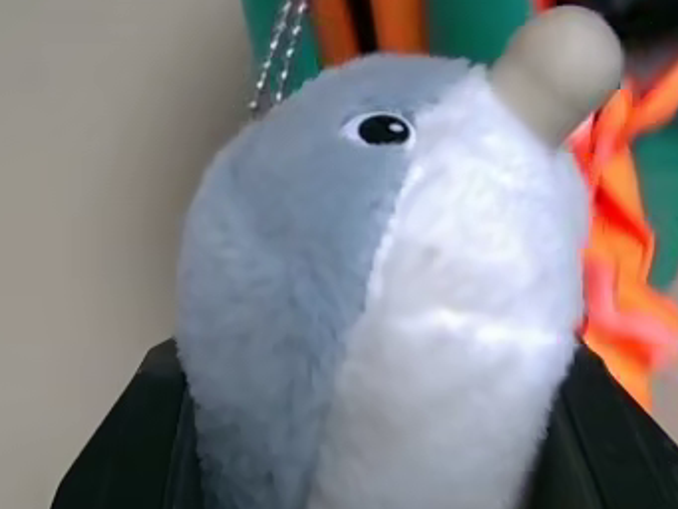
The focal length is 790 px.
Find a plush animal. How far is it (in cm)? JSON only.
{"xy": [384, 237], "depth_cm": 8.6}
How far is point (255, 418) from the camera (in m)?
0.093
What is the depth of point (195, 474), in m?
0.099
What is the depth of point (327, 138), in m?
0.094
